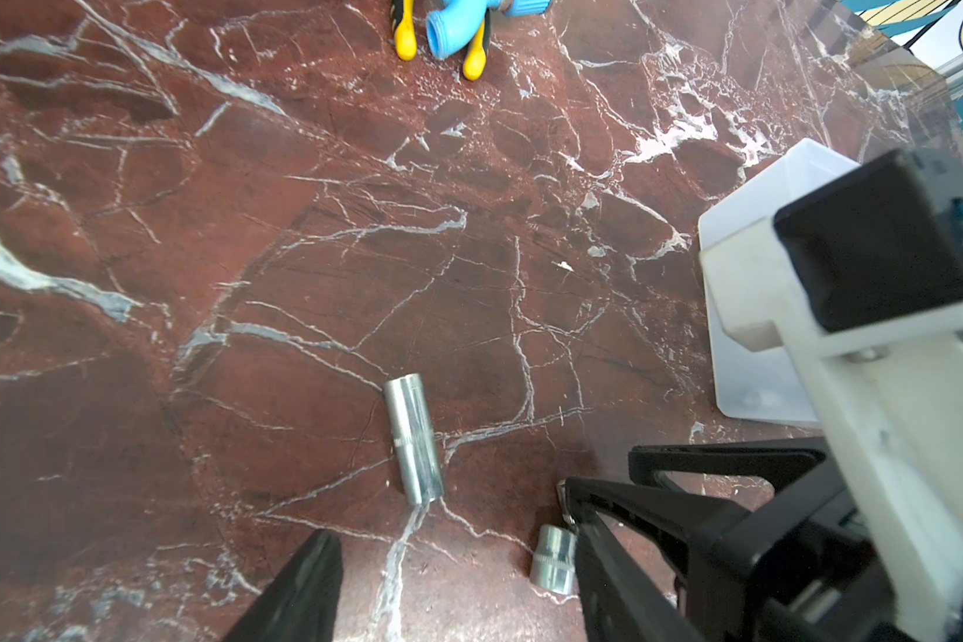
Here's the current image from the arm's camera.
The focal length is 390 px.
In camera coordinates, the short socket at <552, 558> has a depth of 169 mm.
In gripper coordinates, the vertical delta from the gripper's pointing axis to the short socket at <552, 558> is 74 mm down.
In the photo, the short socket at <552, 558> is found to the right of the gripper.
